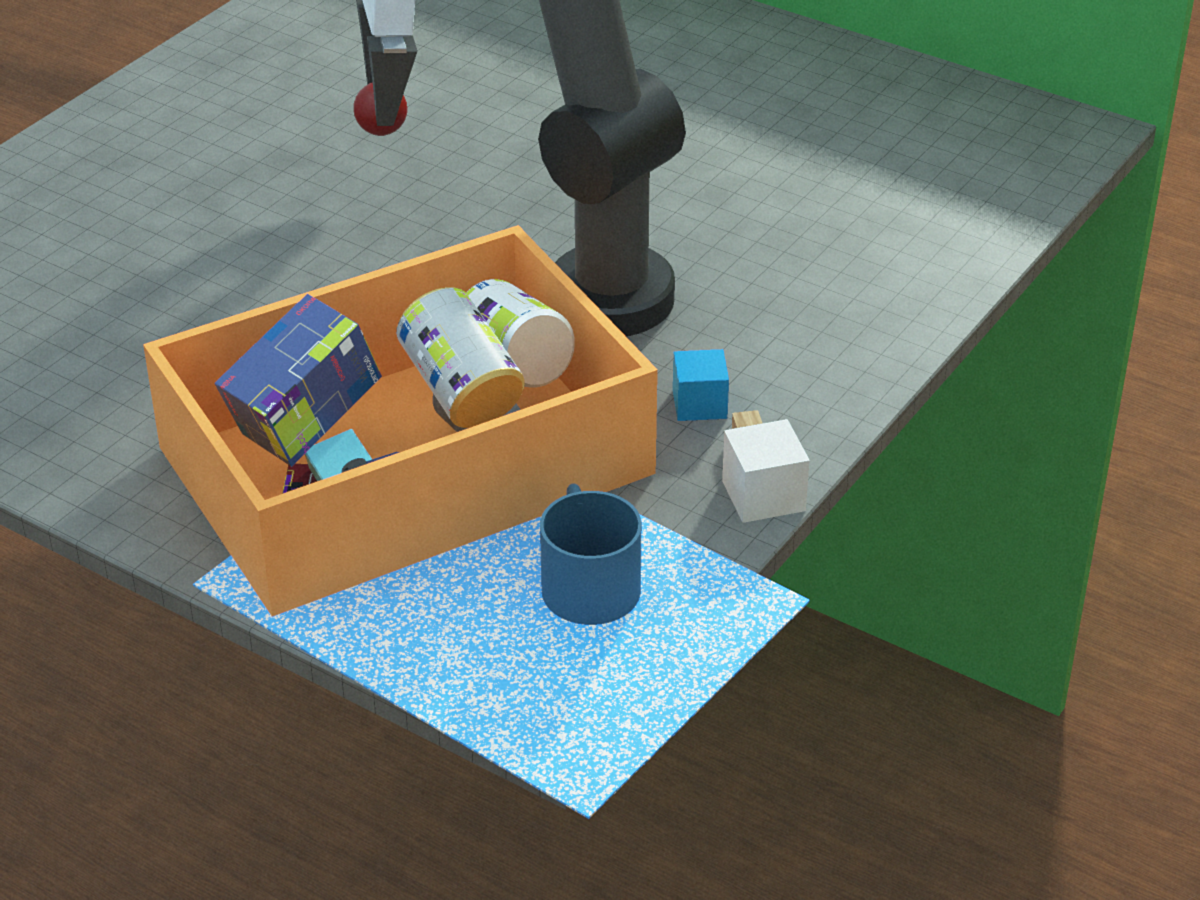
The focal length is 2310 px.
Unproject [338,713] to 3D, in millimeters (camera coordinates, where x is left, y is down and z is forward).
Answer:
(360, 363, 3175)

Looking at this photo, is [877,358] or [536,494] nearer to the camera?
[536,494]

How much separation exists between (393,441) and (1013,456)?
1.091m

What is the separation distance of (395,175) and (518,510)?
1.941ft

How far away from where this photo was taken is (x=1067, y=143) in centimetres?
254.4

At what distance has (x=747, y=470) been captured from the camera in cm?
202.3

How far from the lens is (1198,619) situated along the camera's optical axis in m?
3.316

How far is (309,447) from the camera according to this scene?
6.712ft

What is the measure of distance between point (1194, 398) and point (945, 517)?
814 millimetres

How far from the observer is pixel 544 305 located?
2.093 meters

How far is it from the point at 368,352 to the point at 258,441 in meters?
0.126

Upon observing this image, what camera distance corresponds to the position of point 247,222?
2427 millimetres

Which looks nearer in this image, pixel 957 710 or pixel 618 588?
pixel 618 588

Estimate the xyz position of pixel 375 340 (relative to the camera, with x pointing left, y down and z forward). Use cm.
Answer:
(21.3, -10.4, 218.3)

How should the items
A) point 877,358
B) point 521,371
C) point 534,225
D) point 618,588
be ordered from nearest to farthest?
point 618,588 → point 521,371 → point 877,358 → point 534,225

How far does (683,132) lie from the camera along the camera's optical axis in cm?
219.4

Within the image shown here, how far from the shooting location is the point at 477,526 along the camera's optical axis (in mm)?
2029
